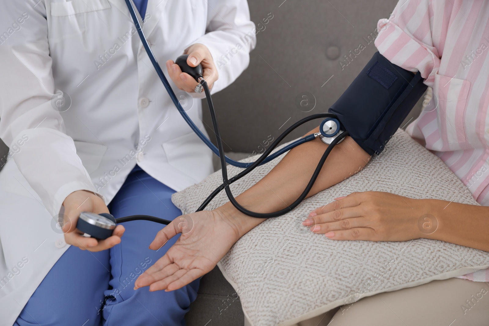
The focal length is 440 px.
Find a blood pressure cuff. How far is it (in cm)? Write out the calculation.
Position in the image: (377, 102)
Endpoints: (353, 137), (402, 68)
Size in the image = sqrt((402 - 353)^2 + (137 - 68)^2) = 85 px
Actual size: about 13.5 cm
Depth = focal length * actual size / size in the image = 440 * 13.5 / 85 = 69.9 cm
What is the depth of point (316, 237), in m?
0.61
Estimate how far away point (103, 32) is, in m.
0.76
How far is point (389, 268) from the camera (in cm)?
58.2
